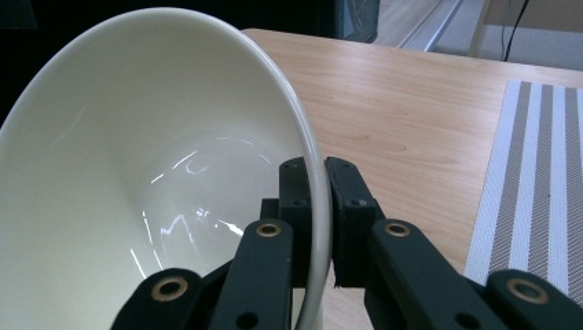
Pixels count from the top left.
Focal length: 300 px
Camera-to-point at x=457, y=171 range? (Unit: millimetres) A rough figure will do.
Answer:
Roughly 285 mm.
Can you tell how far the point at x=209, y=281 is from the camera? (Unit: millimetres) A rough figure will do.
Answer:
The point at x=209, y=281 sits about 63 mm away.
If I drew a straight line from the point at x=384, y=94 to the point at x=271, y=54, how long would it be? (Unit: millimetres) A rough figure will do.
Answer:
Estimated: 228 mm.
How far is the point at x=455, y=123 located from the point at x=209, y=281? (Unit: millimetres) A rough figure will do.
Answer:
It comes to 352 mm.
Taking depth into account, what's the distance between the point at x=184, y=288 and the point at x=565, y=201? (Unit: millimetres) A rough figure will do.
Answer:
Close to 316 mm.
